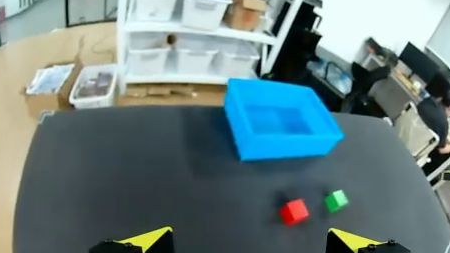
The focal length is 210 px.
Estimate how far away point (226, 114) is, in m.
0.450
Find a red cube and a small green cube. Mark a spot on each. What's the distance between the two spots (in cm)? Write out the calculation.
Red cube: at (295, 213), depth ≈ 32.0 cm
Small green cube: at (335, 201), depth ≈ 36.8 cm
Difference across the image ≈ 8.9 cm
Depth difference = 36.8 − 32.0 = 4.8 cm
Total distance = √(difference across the image² + depth difference²) = √(8.9² + 4.8²) = 10.1 cm
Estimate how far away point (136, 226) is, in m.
0.248
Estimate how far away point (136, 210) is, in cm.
26.1
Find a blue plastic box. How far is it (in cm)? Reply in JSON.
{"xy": [279, 119], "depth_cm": 50.0}
